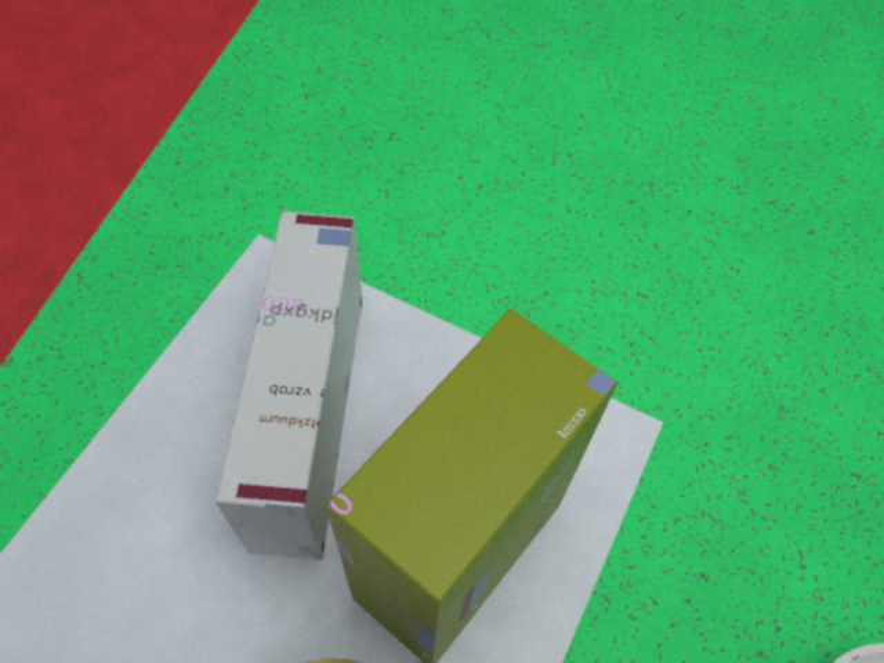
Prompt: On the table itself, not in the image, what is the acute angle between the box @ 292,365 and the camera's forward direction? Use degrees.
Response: 2 degrees

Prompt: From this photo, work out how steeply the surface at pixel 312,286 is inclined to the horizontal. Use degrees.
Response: 0 degrees

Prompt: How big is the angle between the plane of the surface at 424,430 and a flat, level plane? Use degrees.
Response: 0 degrees

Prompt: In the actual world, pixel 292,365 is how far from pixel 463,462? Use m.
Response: 0.12 metres

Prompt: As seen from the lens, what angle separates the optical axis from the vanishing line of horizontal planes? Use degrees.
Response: 60 degrees

